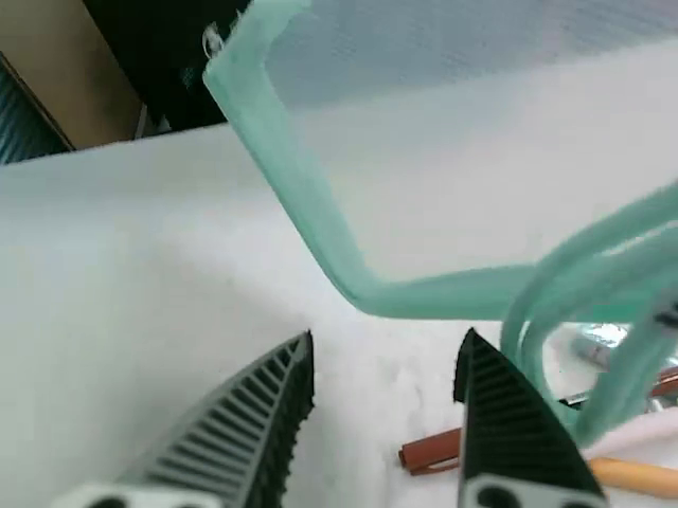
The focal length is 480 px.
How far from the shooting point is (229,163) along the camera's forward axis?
1.269 feet

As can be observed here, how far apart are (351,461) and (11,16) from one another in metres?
1.098

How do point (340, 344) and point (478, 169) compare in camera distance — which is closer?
point (340, 344)

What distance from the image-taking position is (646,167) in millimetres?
324

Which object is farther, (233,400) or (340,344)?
(340,344)

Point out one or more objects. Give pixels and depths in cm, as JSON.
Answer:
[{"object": "pen", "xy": [432, 451], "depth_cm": 20.9}]

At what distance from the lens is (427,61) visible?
42.4 centimetres

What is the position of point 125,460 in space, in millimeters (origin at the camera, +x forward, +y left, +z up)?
(234, 105, -100)

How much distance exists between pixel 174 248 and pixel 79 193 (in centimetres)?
12.0

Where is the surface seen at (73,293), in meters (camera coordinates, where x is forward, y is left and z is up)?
(0.315, 0.175, -0.025)

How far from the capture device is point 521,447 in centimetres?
8.8

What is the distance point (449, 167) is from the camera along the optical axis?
0.348m

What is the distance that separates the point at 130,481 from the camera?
0.078 metres

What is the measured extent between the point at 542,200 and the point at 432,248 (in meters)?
0.083

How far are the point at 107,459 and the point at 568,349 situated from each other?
0.236 meters

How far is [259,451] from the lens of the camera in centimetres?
8.7

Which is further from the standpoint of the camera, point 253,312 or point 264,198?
point 264,198

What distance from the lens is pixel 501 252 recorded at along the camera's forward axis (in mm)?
291
